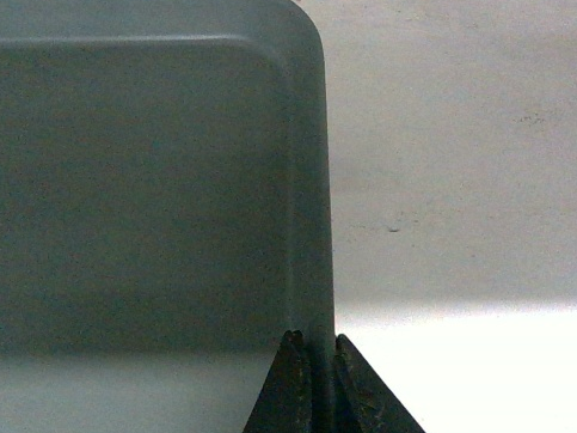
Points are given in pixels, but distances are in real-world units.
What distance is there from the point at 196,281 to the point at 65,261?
35 millimetres

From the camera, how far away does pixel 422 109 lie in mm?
245

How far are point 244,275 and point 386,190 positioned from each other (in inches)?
4.48

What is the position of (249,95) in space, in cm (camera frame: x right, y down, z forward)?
(-1.3, -3.9, 15.5)

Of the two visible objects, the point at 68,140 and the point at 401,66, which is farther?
the point at 401,66

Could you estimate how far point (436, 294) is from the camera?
0.19m

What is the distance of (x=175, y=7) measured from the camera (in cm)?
15.9

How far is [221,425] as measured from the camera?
9.7 centimetres

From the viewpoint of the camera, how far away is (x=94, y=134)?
145 mm

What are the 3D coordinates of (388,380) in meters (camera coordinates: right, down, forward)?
(0.036, 0.058, 0.168)

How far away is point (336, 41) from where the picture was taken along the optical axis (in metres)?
0.28

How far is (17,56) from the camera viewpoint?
164 mm

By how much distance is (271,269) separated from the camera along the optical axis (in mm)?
122

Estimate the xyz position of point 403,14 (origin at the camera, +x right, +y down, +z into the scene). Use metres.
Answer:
(0.067, -0.117, 0.287)

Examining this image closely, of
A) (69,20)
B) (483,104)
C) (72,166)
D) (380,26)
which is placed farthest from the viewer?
(380,26)

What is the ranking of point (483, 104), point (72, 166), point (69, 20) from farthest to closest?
1. point (483, 104)
2. point (69, 20)
3. point (72, 166)

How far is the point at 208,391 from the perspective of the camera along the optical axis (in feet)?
0.33

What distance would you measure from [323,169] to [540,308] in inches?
4.94

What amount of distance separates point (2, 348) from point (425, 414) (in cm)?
13.2

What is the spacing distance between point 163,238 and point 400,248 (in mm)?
109

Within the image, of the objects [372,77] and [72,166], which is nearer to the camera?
[72,166]

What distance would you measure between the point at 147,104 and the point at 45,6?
0.05 meters

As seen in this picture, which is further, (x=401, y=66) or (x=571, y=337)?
(x=401, y=66)
